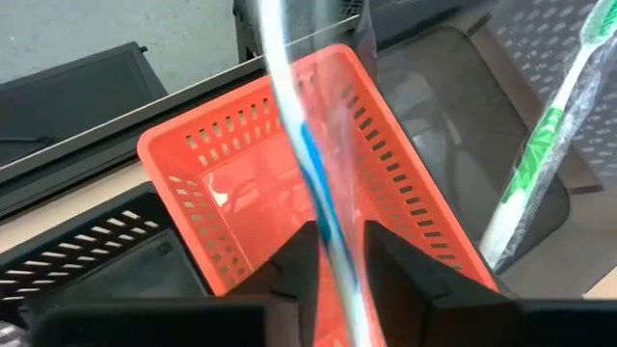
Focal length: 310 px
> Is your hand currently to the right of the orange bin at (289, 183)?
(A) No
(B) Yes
B
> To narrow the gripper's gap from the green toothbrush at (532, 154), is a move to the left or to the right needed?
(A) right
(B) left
A
